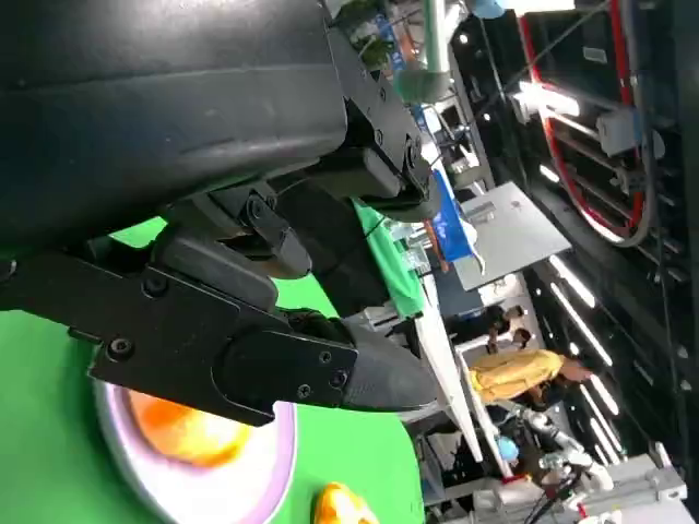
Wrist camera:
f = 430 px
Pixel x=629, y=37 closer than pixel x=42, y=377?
No.
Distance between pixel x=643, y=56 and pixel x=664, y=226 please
Between pixel x=643, y=56 and pixel x=664, y=226, the distance is 5.4 feet.
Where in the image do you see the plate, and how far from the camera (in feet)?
x=269, y=477, 1.1 feet
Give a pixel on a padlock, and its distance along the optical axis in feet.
The camera can't see the padlock from here.
